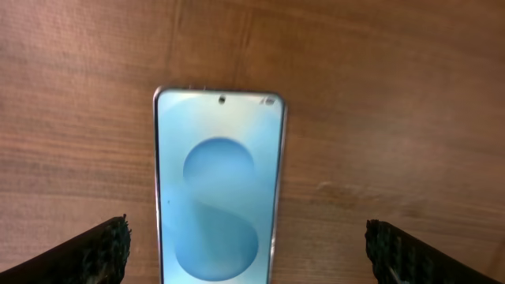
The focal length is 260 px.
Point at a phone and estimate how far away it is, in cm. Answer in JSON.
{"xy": [219, 127], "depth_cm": 14.5}
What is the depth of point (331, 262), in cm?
18.3
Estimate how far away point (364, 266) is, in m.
0.19
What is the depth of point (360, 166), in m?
0.17
